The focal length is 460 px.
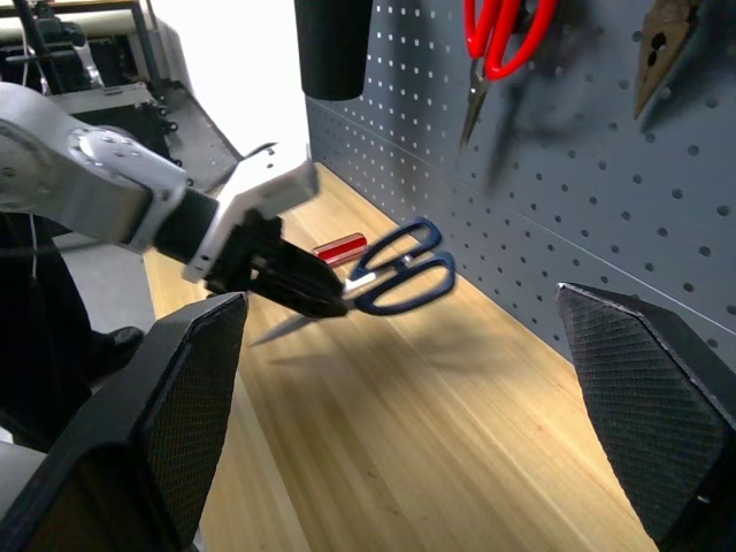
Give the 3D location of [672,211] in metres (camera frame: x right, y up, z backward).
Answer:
(0.174, 0.035, -0.250)

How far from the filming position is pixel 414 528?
0.886ft

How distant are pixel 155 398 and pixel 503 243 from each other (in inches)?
14.31

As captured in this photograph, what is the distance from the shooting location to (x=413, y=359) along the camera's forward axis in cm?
38.5

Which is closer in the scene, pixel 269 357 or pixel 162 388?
pixel 162 388

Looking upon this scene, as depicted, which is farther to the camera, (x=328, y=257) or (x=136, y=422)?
(x=328, y=257)

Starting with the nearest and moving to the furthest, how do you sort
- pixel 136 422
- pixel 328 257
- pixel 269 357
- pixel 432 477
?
pixel 136 422
pixel 432 477
pixel 269 357
pixel 328 257

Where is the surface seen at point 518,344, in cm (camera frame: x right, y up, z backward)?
(13.5, -6.1, -38.9)

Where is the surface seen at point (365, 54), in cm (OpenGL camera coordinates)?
(0.4, 20.5, -42.2)

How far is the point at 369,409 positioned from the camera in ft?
1.134

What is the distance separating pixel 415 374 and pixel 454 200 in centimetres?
17.2

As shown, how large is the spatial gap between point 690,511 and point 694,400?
0.053 ft

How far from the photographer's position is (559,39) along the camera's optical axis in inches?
10.86

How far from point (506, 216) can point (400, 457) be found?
207 mm

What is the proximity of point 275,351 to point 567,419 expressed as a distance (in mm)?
242

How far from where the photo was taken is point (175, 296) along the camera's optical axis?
48.0cm

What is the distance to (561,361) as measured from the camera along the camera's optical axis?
0.369m

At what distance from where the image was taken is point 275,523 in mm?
281

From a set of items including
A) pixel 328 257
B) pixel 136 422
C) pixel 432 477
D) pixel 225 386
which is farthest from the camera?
pixel 328 257

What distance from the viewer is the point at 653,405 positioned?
70mm

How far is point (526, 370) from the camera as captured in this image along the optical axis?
1.196 feet

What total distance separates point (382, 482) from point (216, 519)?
0.356 ft

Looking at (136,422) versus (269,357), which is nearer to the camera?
(136,422)
